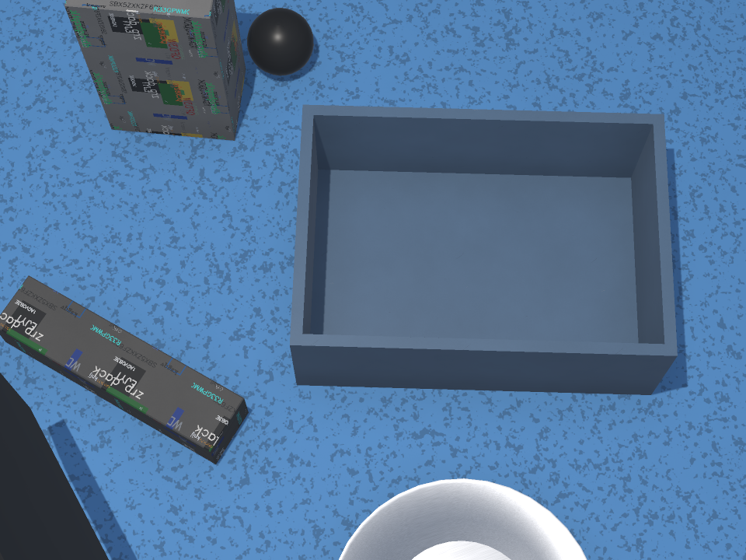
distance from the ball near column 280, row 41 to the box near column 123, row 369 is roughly 27 cm
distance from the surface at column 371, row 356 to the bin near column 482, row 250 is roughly 15 cm
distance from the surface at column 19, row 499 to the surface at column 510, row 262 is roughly 52 cm
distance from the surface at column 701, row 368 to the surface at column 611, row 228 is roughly 12 cm
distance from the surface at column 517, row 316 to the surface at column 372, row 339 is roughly 14 cm
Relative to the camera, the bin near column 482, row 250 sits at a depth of 100 cm.
